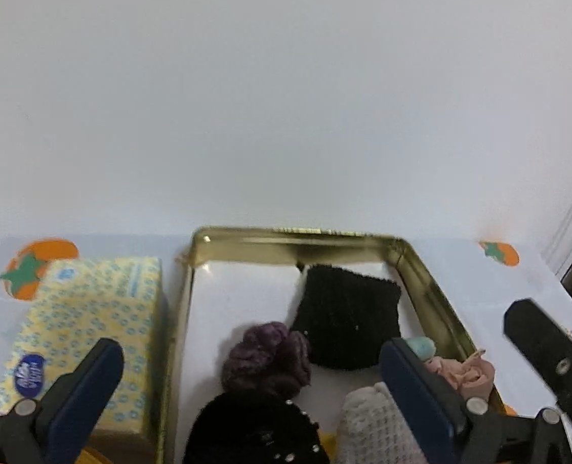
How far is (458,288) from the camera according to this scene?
12.25 inches

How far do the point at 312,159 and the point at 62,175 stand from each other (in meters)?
0.25

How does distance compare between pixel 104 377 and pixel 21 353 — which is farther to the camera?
pixel 21 353

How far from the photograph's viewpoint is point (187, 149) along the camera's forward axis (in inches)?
10.51

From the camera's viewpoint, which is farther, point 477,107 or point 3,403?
point 477,107

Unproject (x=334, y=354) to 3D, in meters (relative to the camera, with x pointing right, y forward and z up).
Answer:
(0.034, 0.199, -0.082)

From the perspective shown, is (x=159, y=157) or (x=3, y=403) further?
(x=159, y=157)

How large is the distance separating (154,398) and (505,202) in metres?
0.49

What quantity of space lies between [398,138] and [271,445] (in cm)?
29.0

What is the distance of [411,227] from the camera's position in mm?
373

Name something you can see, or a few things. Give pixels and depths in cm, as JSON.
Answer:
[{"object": "gold-rimmed tin tray", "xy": [426, 291], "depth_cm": 24.5}, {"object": "purple scrunchie", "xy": [264, 360], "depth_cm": 17.4}, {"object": "black knit cloth", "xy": [348, 317], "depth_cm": 21.8}, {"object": "yellow tissue pack", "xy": [91, 327], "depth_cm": 14.9}]

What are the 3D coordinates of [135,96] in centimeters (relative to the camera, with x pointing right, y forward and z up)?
(-12.4, 22.7, 11.9)

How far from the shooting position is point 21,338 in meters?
0.13

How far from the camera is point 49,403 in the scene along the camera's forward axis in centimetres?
5.3

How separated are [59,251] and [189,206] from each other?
151 millimetres

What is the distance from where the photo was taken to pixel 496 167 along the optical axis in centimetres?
33.9

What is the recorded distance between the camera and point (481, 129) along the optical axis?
0.30m

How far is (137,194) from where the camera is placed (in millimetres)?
281
